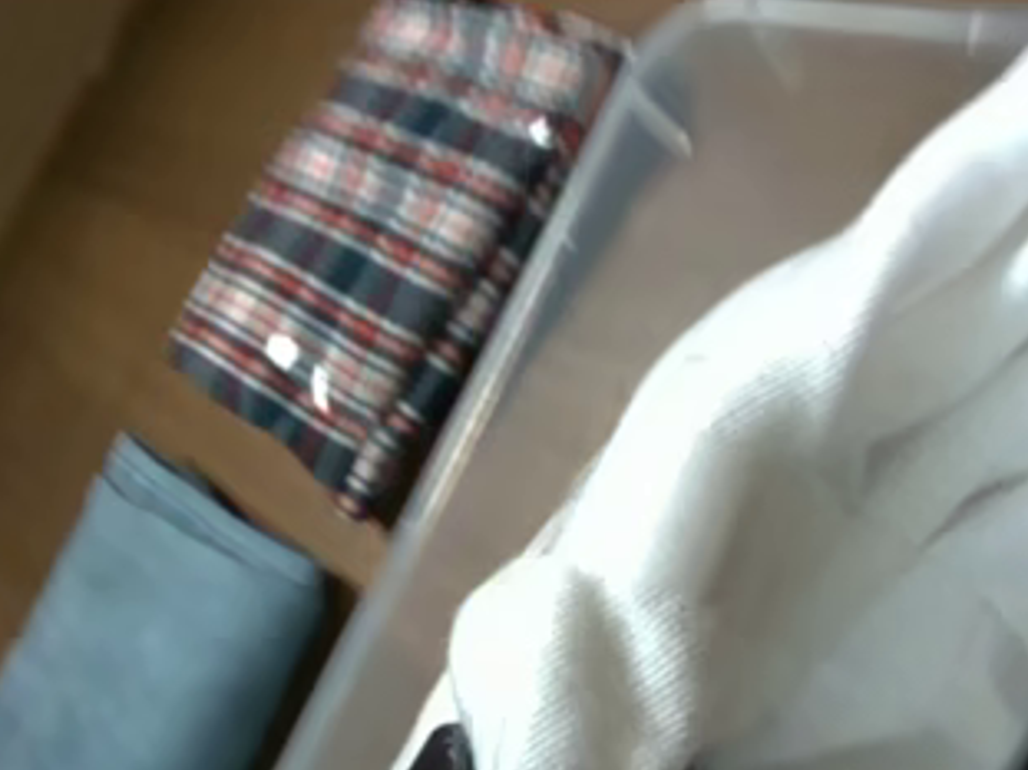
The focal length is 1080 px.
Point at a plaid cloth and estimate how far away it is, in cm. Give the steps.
Pixel: (338, 315)
Opposite edges: (275, 431), (513, 7)
Apparent size = √((513 - 275)² + (431 - 7)²) = 486 px
Actual size ≈ 19.9 cm
Depth = focal length · actual size / apparent size = 1080 · 19.9 / 486 = 44.2 cm
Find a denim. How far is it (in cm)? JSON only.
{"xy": [110, 738], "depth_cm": 43.7}
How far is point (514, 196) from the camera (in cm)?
42.4
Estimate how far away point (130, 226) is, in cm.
67.0
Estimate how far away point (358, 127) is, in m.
0.463
